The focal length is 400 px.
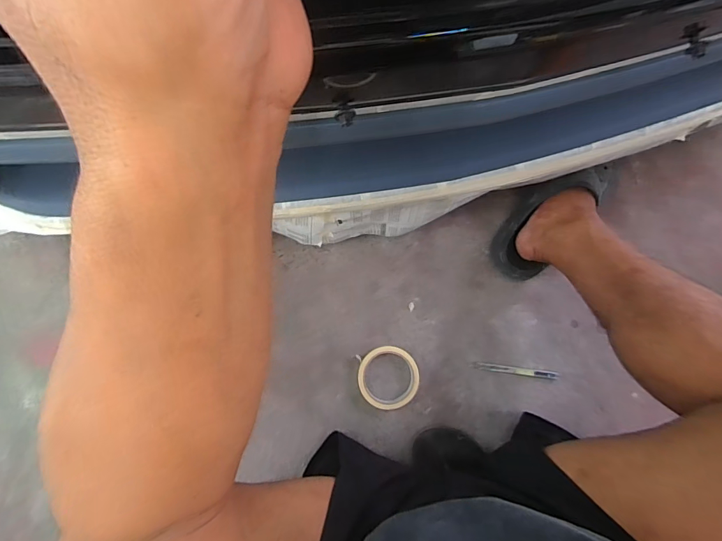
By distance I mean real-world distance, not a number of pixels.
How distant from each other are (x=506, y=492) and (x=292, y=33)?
1.720ft

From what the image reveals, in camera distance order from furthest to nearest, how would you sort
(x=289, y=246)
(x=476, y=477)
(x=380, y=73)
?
(x=289, y=246), (x=380, y=73), (x=476, y=477)

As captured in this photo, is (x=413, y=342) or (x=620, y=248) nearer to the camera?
(x=620, y=248)

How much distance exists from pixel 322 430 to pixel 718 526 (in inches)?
18.57

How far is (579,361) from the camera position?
2.165 ft

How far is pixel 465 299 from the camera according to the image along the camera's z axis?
2.203 feet

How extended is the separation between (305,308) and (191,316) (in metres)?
0.541

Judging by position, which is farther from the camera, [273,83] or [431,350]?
[431,350]

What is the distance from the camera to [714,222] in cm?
69.4

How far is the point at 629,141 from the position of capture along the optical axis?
0.511 metres

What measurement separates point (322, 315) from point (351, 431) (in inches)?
7.48

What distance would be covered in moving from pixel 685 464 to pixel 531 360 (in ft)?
0.937

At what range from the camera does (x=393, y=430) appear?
0.642m

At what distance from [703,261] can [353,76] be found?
0.669 metres

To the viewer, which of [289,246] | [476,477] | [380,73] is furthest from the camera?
[289,246]

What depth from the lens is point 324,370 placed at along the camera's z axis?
0.648 meters

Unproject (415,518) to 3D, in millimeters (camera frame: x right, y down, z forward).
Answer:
(53, 240, 388)

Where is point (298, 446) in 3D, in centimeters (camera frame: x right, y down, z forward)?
(-9.9, 27.9, 63.2)

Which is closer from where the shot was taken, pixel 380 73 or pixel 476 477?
pixel 476 477

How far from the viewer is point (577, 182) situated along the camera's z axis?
0.593 meters

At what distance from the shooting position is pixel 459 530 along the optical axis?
1.214 feet

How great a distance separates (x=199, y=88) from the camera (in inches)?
3.08

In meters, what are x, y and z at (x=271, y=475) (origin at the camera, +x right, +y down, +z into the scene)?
(-0.140, 0.320, 0.625)
